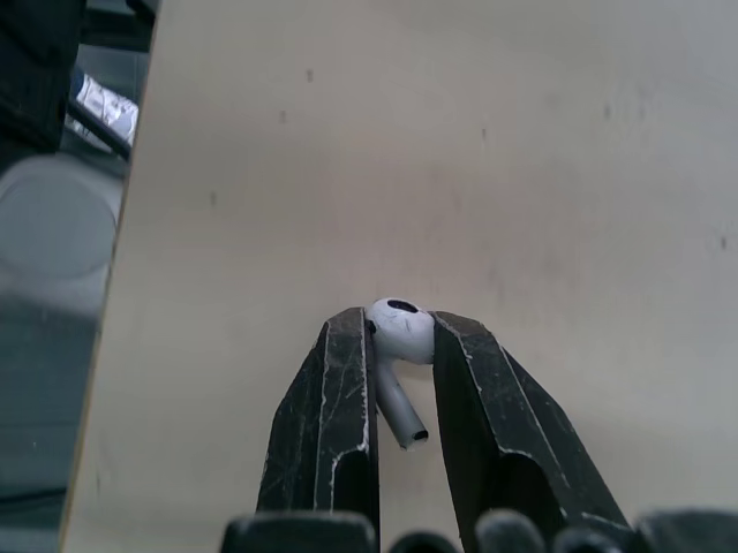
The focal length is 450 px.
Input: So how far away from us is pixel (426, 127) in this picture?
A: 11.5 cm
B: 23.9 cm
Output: A
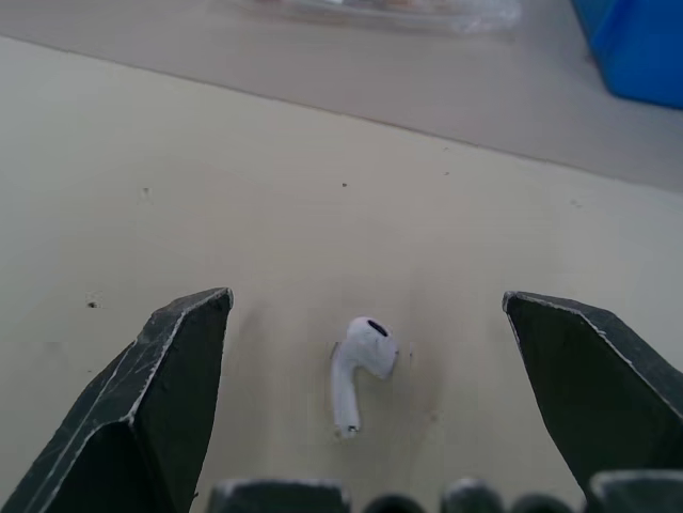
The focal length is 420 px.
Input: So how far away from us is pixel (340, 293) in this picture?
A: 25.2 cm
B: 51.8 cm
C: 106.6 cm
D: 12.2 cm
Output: D
